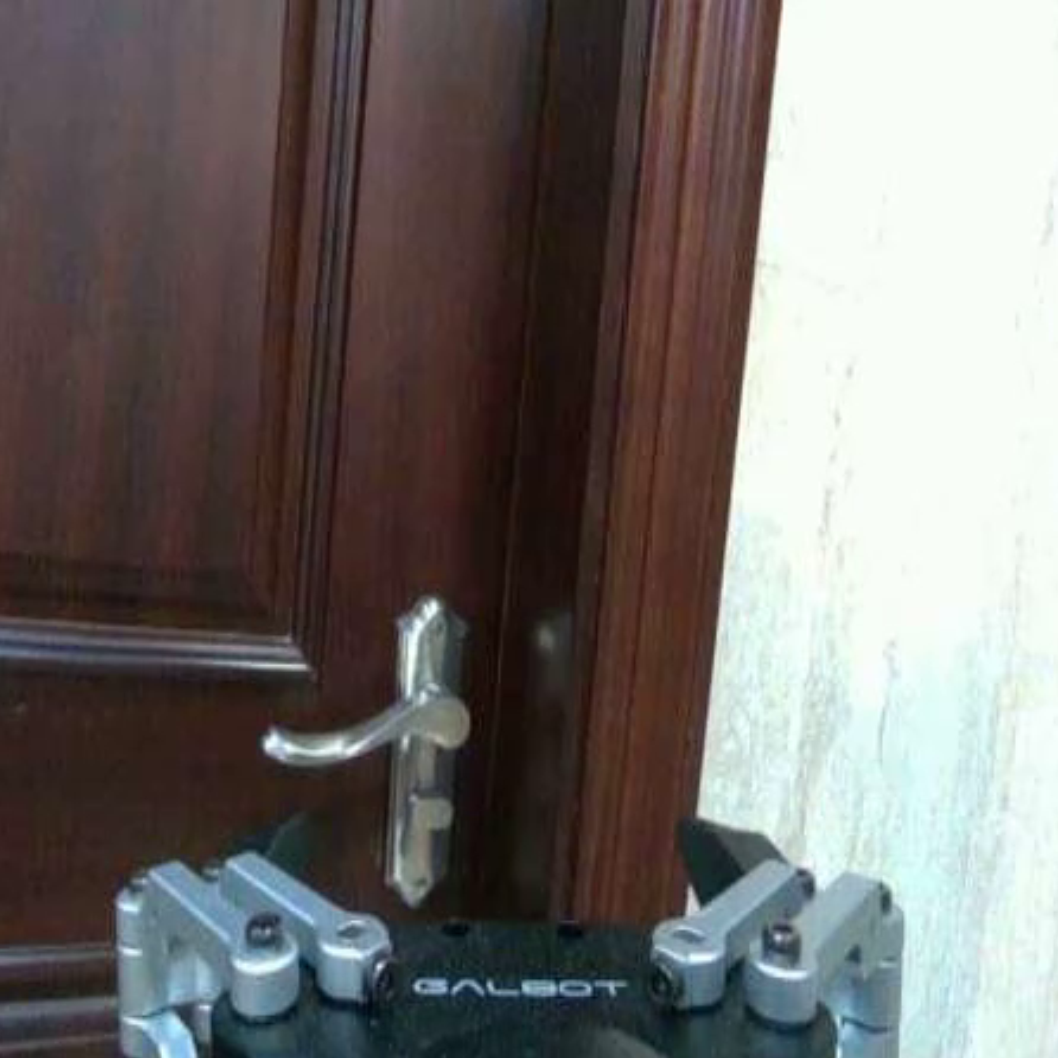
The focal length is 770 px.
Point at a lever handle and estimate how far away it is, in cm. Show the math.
Position in the image: (432, 712)
Opposite edges: (261, 744), (468, 713)
Size in pixels = sqrt((468 - 261)**2 + (744 - 713)**2) = 209 px
Actual size ~ 11.9 cm
Depth = focal length * actual size / size in pixels = 770 * 11.9 / 209 = 43.8 cm
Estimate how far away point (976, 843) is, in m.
0.513
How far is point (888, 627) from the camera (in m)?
0.474
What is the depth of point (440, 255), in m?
0.468
